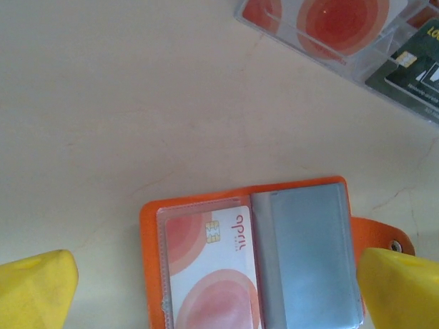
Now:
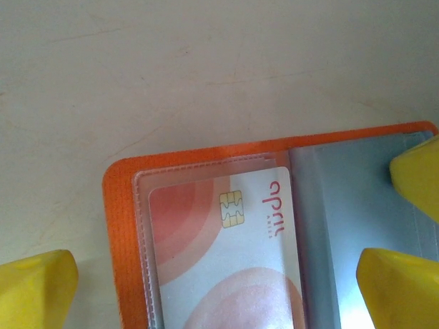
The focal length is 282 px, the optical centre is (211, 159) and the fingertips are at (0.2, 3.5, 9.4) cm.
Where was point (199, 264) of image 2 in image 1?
[193, 264]
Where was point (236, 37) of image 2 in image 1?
[224, 120]
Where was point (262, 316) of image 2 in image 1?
[231, 300]
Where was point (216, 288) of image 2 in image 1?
[203, 280]
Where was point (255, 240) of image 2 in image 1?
[227, 251]
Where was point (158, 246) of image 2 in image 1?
[170, 252]
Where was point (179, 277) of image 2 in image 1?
[182, 271]
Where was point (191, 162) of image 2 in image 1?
[189, 203]
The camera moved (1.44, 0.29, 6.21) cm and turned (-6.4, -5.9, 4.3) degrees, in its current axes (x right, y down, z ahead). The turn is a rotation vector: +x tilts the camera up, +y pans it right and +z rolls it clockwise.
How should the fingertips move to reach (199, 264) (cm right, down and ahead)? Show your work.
Same point in image 1: (193, 264)
Lens distortion: small
With the camera's turn undone = (193, 264) rotated by (6.4, 5.9, -4.3) degrees = (229, 229)
Shift in y = 229 - 264 = -35 px
Pixels from centre = 229 - 159 = 70 px
Depth = (focal length * move down - pixels from centre * move ahead) / shift = (282 * 0.29 - 70 * 6.21) / (-35) = (81.78 - 434.7) / (-35) = -352.92 / (-35) = 10.1 cm
Right of the camera = (x - centre x) * depth / focal length = (199 - 211) * 10.1 / 282 = -0.4 cm
Down from the camera = (y - centre y) * depth / focal length = (264 - 159) * 10.1 / 282 = 3.8 cm
From the fingertips = (right, down, depth) - fingertips = (-0.4, 3.8, 10.1) - (0.2, 3.5, 9.4) = (-0.6, 0.3, 0.7) cm
Between the fingers? maybe
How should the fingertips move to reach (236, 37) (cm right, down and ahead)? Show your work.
Same point in image 1: (224, 120)
Lens distortion: small
With the camera's turn undone = (224, 120) rotated by (6.4, 5.9, -4.3) degrees = (250, 85)
Shift in y = 85 - 37 = 48 px
Pixels from centre = 85 - 159 = -74 px
Depth = (focal length * move down - pixels from centre * move ahead) / shift = (282 * 0.29 - (-74) * 6.21) / 48 = (81.78 - (-459.54)) / 48 = 541.32 / 48 = 11.3 cm
Right of the camera = (x - centre x) * depth / focal length = (236 - 211) * 11.3 / 282 = 1.0 cm
Down from the camera = (y - centre y) * depth / focal length = (37 - 159) * 11.3 / 282 = -4.9 cm
From the fingertips = (right, down, depth) - fingertips = (1.0, -4.9, 11.3) - (0.2, 3.5, 9.4) = (0.8, -8.4, 1.9) cm
Between the fingers? no
